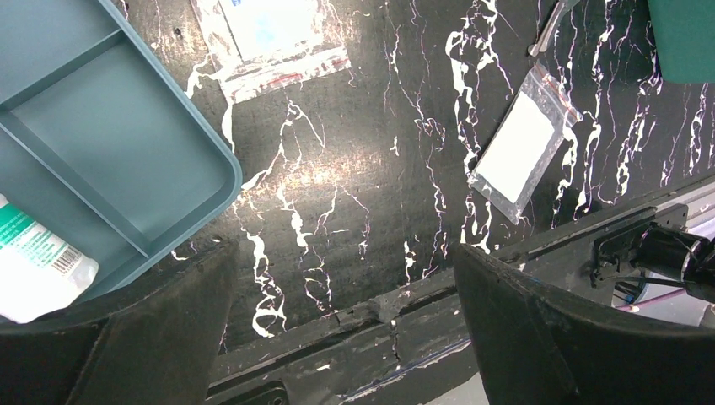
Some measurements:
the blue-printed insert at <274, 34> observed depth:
23.7 centimeters
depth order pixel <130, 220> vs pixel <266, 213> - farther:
pixel <266, 213>
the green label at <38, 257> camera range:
18.3 centimeters
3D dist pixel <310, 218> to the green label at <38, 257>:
16.4 centimeters
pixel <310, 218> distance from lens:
28.4 centimeters
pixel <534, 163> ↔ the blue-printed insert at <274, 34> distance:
28.1 centimeters
